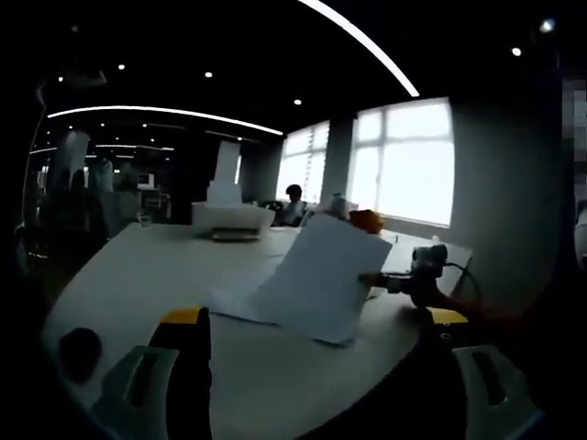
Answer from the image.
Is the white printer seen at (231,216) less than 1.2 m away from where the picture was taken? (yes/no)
Yes.

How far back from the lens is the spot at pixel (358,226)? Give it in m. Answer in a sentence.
The camera is separated from the spot at pixel (358,226) by 1.752 m.

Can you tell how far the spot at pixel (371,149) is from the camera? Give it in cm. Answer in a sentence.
The distance between the lens and the spot at pixel (371,149) is 281.8 cm.

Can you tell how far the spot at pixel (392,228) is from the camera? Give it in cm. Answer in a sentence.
The depth of the spot at pixel (392,228) is 251.6 cm.

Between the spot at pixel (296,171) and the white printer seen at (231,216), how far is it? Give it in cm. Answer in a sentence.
In the real scene, the white printer seen at (231,216) and the spot at pixel (296,171) are separated by 360.2 cm, point to point.

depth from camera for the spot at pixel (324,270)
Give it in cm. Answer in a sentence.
The spot at pixel (324,270) has a depth from the camera of 41.2 cm.

